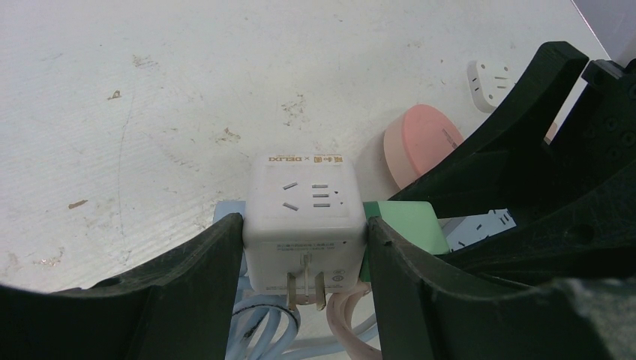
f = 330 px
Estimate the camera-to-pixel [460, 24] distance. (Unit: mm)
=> 414
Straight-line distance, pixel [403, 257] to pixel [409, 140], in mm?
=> 232
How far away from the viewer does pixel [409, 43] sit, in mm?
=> 379
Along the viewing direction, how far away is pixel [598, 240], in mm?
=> 118
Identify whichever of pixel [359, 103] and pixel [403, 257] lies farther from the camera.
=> pixel [359, 103]
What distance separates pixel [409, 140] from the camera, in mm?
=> 307
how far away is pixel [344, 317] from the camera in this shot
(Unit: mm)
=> 177
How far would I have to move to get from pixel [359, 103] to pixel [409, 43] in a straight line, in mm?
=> 111
